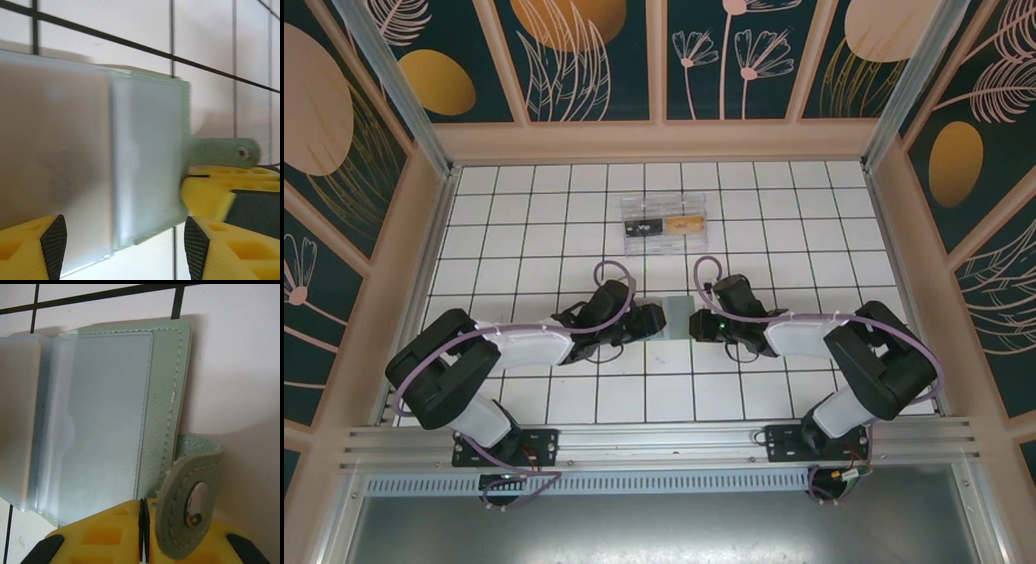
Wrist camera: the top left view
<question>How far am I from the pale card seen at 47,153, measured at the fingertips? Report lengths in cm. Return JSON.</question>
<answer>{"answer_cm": 4.5}</answer>
